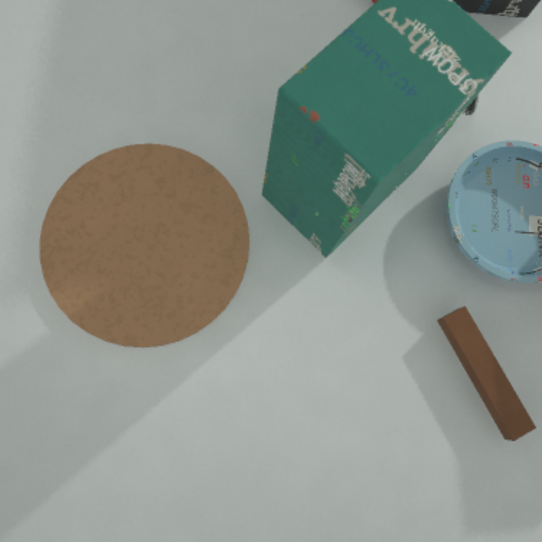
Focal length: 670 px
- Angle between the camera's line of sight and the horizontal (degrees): 79
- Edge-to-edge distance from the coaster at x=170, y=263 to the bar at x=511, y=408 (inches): 3.8
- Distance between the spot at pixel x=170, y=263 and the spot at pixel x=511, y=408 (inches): 6.8
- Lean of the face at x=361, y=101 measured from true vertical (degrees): 90
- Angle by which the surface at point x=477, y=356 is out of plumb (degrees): 89
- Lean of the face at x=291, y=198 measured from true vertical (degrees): 0
